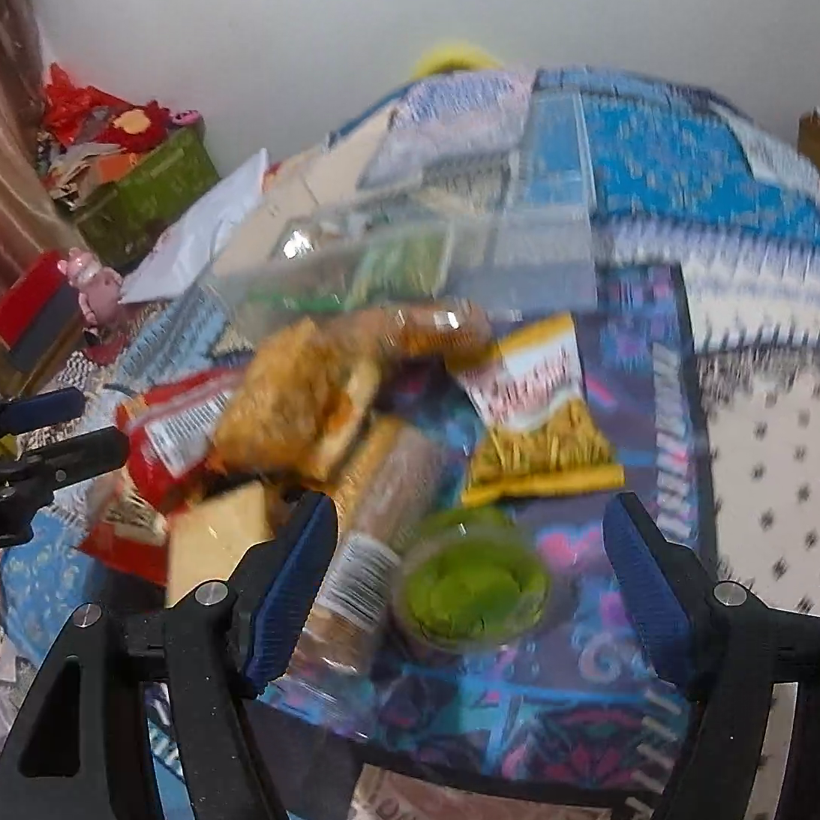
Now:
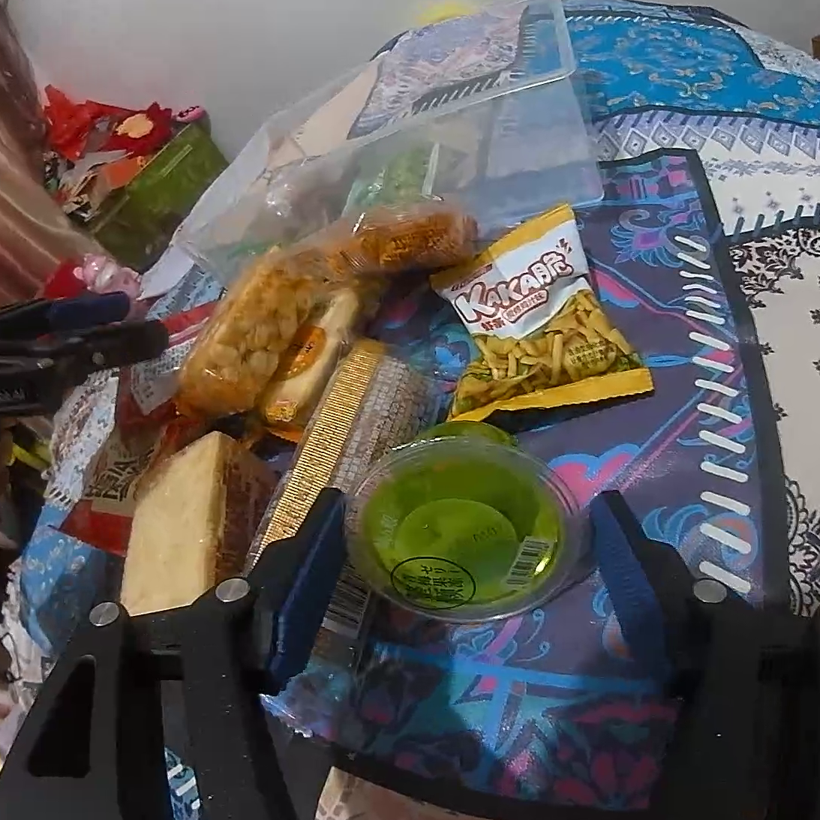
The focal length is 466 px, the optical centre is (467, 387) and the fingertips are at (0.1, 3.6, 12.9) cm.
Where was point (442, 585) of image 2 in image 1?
[463, 625]
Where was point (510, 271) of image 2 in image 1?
[518, 371]
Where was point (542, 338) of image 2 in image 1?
[542, 436]
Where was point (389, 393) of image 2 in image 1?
[410, 463]
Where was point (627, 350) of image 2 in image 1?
[607, 450]
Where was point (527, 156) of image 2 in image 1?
[531, 248]
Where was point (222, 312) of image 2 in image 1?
[259, 376]
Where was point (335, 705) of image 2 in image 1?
[362, 713]
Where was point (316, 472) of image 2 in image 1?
[347, 526]
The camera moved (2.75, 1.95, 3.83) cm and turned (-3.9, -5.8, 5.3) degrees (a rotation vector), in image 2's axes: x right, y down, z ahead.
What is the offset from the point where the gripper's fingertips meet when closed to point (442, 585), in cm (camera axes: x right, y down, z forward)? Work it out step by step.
In image 1: (463, 625)
Lens distortion: significant, but it mostly cancels in the depth
With the camera's turn undone = (463, 625) rotated by (3.9, 5.8, -5.3) degrees = (530, 585)
Shift in x = 530 - 442 = 88 px
Pixels from centre = 530 - 467 = 63 px
Depth = (focal length * move right - pixels from centre * move ahead) / shift = (466 * 2.75 - 63 * 3.83) / 88 = (1281.5 - 241.29) / 88 = 1040.21 / 88 = 11.8 cm
Right of the camera ~ -0.7 cm
Down from the camera ~ 5.4 cm
Offset = (right, down, depth) - fingertips = (-0.7, 5.4, 11.8) - (0.1, 3.6, 12.9) = (-0.8, 1.8, -1.1) cm
Would the fingertips close on that exact spot? maybe
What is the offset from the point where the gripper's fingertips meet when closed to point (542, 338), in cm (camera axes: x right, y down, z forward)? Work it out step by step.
In image 1: (542, 436)
Lens distortion: small
With the camera's turn undone = (542, 436) rotated by (3.9, 5.8, -5.3) degrees = (594, 395)
Shift in y = 395 - 338 = 57 px
Pixels from centre = 395 - 387 = 8 px
Depth = (focal length * move down - pixels from centre * move ahead) / shift = (466 * 1.95 - 8 * 3.83) / 57 = (908.7 - 30.64) / 57 = 878.06 / 57 = 15.4 cm
Right of the camera = (x - centre x) * depth / focal length = (542 - 467) * 15.4 / 466 = 2.5 cm
Down from the camera = (y - centre y) * depth / focal length = (338 - 387) * 15.4 / 466 = -1.6 cm
Offset = (right, down, depth) - fingertips = (2.5, -1.6, 15.4) - (0.1, 3.6, 12.9) = (2.4, -5.2, 2.5) cm
Would the fingertips close on that exact spot? no
